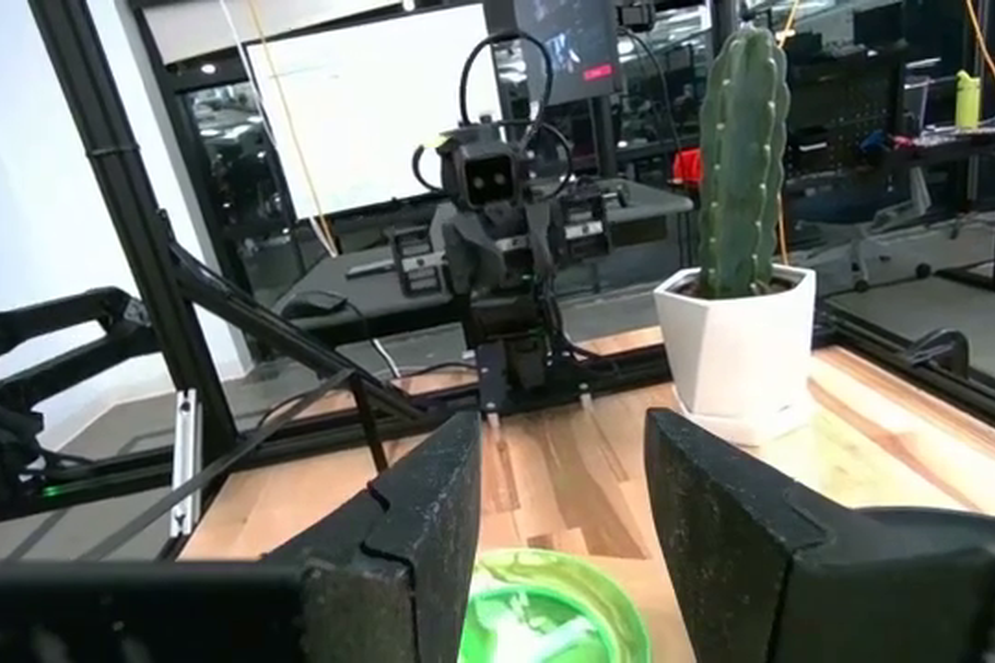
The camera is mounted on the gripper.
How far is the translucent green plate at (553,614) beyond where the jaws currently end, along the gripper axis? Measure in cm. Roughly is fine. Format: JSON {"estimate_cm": 16}
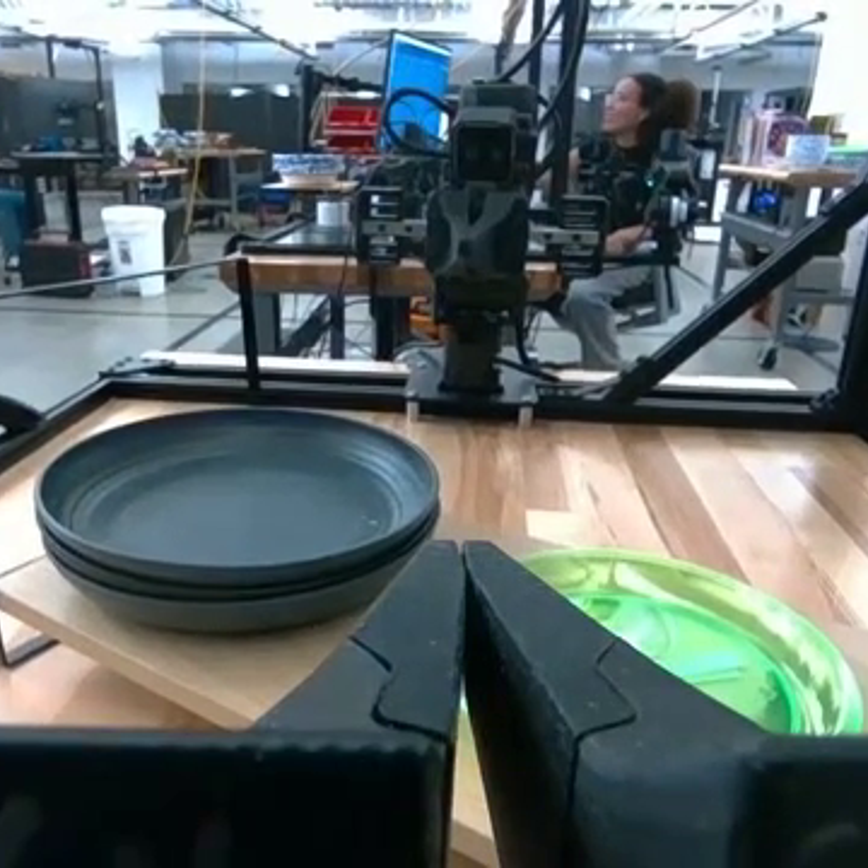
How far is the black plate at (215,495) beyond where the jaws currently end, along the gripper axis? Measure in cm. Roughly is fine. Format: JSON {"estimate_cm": 33}
